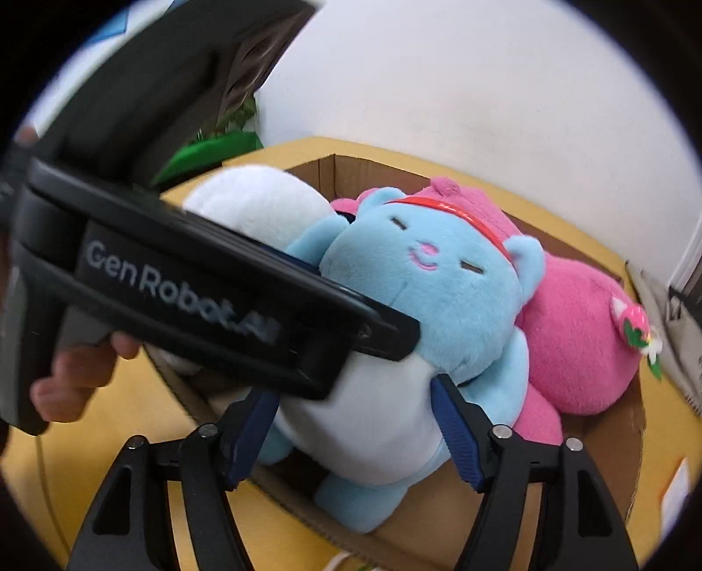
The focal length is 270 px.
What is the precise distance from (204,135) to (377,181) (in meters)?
0.984

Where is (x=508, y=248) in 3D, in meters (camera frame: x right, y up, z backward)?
(0.102, 0.036, -0.155)

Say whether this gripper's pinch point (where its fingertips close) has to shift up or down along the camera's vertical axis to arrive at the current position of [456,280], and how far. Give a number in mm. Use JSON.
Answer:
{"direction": "up", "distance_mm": 48}

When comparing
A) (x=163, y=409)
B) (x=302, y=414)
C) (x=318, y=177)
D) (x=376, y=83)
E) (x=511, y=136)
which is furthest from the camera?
(x=376, y=83)

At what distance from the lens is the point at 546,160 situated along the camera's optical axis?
504 mm

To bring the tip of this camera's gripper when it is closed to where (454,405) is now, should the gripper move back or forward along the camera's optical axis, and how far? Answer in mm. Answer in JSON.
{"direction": "back", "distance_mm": 33}

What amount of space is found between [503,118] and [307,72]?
695mm

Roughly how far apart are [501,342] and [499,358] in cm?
1.5

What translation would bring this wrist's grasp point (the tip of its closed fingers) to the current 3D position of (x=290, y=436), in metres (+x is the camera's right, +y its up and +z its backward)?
(-0.035, -0.036, -0.004)

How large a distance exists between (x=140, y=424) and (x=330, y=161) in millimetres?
416

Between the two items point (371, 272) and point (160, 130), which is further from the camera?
point (371, 272)

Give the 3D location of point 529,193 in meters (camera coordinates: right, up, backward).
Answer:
(0.489, 0.306, -0.590)

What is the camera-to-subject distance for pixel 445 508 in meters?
0.142

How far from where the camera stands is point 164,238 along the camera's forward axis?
0.153ft

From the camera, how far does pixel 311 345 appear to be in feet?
0.254

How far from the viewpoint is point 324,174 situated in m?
0.382

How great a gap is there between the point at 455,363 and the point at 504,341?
3.9 cm

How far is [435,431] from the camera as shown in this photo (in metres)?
0.125

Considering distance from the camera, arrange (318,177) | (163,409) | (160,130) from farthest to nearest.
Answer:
(318,177), (163,409), (160,130)

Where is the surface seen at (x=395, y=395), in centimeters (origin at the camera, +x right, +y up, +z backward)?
(2.0, -4.1, -11.8)

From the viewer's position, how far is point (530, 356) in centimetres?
17.6

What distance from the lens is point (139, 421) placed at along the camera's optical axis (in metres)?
0.168

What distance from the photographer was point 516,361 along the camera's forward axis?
0.481 feet

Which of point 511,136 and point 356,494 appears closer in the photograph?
point 356,494

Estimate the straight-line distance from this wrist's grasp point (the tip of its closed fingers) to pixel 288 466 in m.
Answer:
0.100

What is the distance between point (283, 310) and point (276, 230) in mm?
127

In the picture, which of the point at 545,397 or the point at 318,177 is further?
the point at 318,177
